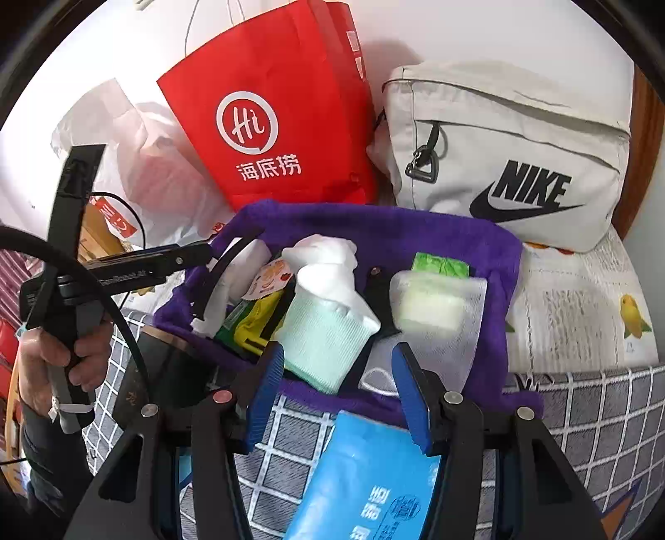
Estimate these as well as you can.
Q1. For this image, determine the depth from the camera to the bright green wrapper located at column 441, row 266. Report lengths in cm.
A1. 21.9 cm

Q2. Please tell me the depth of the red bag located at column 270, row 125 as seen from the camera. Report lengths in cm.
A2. 23.2 cm

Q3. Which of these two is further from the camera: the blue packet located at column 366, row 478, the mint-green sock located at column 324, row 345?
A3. the mint-green sock

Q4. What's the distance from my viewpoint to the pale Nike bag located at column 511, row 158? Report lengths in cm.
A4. 18.3 cm

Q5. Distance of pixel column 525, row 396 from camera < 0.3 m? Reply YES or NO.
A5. YES

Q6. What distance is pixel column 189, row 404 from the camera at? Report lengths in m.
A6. 0.204 m

